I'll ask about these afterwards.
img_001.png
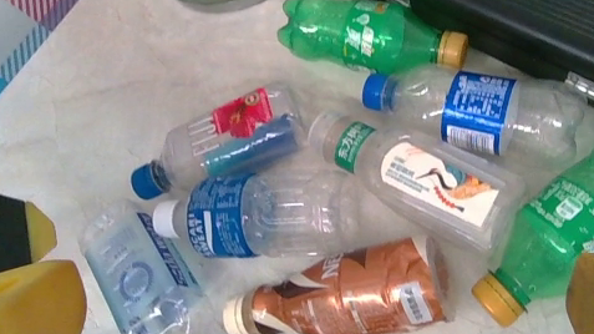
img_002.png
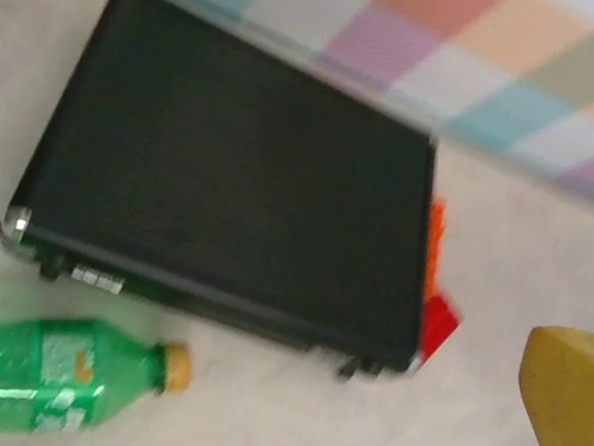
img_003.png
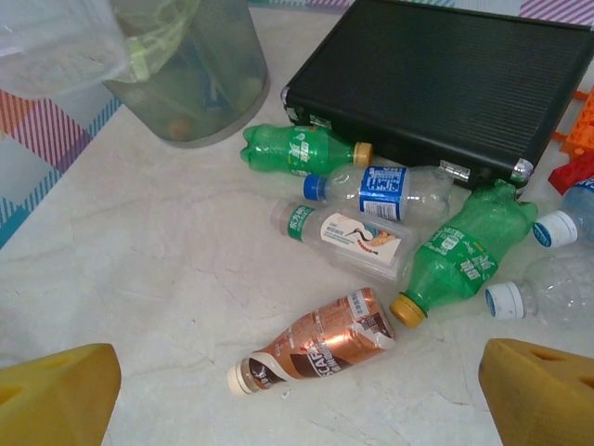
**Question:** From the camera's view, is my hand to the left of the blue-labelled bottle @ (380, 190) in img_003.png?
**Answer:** Yes.

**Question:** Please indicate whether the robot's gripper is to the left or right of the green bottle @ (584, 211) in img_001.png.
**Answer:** Left.

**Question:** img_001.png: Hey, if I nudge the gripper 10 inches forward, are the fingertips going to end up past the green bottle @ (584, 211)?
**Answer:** Yes.

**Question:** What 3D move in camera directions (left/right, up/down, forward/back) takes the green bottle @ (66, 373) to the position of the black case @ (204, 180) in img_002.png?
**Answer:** 2.7 inches to the right, 3.9 inches up and 2.9 inches forward.

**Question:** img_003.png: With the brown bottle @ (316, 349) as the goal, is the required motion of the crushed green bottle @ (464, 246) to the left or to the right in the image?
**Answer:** Left.

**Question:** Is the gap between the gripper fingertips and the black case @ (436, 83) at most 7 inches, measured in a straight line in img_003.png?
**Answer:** No.

